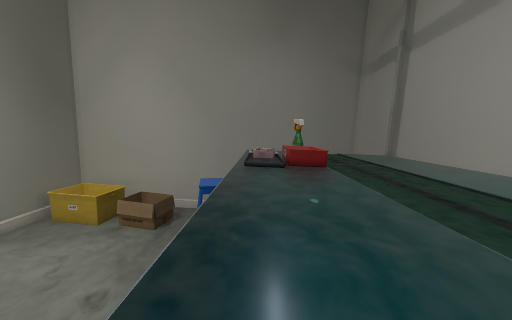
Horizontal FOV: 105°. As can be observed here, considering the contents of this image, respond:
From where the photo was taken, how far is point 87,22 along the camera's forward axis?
207.4 cm

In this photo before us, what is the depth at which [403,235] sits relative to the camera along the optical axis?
0.884 ft

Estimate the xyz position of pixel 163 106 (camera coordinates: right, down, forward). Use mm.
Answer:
(-1012, -585, 2169)

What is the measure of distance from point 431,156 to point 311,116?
115.3 centimetres

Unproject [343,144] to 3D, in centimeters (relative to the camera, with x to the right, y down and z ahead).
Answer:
(96.0, -17.0, 217.5)

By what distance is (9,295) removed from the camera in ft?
3.389

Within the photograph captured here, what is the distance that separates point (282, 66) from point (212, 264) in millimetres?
2202

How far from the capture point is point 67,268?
124.5 centimetres

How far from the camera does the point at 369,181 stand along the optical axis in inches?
24.86

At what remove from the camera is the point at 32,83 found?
1774 mm

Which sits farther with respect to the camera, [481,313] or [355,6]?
[355,6]

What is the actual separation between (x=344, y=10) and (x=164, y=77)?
197.8cm

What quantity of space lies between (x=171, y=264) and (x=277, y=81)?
2151 mm

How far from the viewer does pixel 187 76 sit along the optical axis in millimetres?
2121

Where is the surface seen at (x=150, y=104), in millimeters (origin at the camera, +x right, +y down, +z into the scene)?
(-1154, -607, 2170)

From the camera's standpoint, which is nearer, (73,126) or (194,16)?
(194,16)

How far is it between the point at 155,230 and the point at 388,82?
2.340 m

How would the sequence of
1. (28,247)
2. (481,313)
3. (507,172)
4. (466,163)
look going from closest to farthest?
1. (481,313)
2. (507,172)
3. (466,163)
4. (28,247)

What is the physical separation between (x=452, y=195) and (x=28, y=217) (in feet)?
9.420

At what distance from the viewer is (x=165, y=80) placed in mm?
2132

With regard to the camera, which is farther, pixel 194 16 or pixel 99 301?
pixel 194 16

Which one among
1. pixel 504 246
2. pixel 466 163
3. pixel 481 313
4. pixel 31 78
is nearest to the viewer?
pixel 481 313

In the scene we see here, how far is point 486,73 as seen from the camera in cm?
90.8
